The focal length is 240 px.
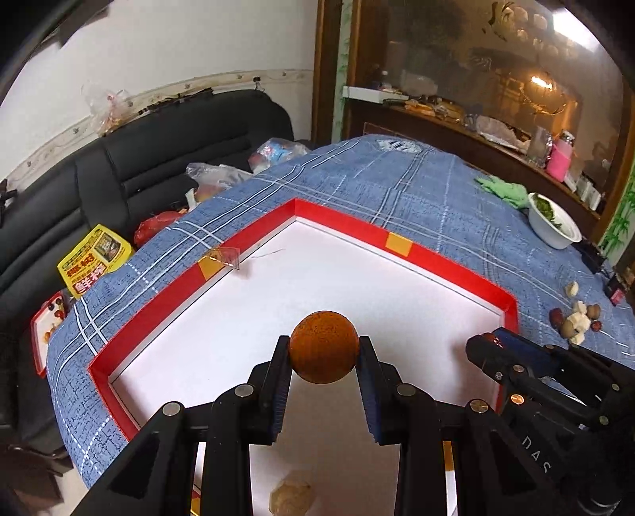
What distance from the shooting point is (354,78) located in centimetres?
83.6

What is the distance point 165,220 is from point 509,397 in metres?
0.782

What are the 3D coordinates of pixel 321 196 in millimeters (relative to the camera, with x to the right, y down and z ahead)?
(4, -116, 317)

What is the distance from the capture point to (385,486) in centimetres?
10.3

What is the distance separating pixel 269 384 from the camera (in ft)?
0.257

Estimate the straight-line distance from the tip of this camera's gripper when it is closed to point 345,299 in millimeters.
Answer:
75

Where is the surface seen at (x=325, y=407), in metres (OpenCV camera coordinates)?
(0.004, 0.078, 0.138)

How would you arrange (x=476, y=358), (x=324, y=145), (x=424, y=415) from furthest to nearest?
(x=324, y=145) > (x=476, y=358) > (x=424, y=415)

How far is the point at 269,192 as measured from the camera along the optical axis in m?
0.313

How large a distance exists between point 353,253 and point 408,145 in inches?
19.11

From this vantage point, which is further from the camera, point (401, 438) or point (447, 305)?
point (447, 305)

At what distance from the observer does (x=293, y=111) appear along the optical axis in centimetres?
121.3

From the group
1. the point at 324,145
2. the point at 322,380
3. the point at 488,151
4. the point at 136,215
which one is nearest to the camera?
the point at 322,380

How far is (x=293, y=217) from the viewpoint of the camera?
0.876ft

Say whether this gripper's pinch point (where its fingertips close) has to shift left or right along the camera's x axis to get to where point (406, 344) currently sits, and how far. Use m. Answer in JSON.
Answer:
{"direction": "right", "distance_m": 0.066}

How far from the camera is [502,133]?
636mm

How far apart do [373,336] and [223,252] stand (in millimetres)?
135

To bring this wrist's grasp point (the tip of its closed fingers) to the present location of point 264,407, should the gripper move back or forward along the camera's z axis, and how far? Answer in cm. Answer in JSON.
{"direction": "back", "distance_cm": 6.1}

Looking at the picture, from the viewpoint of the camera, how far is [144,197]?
726 millimetres

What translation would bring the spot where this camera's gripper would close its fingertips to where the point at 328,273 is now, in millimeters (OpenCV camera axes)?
(9, -42, 88)

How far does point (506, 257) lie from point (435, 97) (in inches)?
38.98

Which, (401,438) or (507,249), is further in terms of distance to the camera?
(507,249)

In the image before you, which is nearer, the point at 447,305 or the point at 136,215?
the point at 447,305

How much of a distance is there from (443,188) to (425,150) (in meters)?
0.215

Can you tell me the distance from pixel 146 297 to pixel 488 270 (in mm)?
366

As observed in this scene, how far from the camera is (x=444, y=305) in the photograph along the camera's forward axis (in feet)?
0.662

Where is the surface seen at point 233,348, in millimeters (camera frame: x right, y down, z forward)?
(-60, 47, 161)
